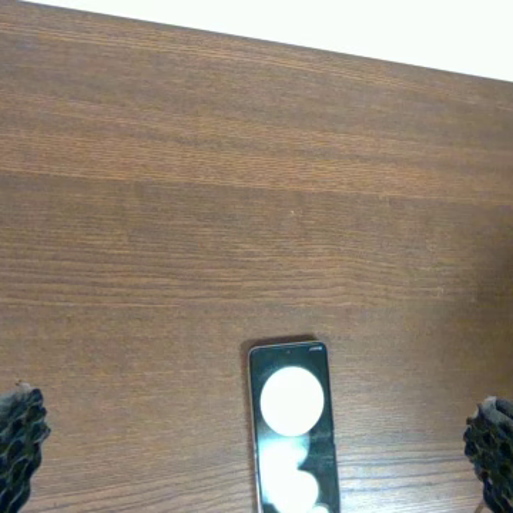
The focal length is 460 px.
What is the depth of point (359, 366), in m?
0.420
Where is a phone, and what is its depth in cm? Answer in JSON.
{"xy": [289, 368], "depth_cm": 39.5}
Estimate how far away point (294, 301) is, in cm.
41.1
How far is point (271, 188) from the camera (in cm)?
42.1
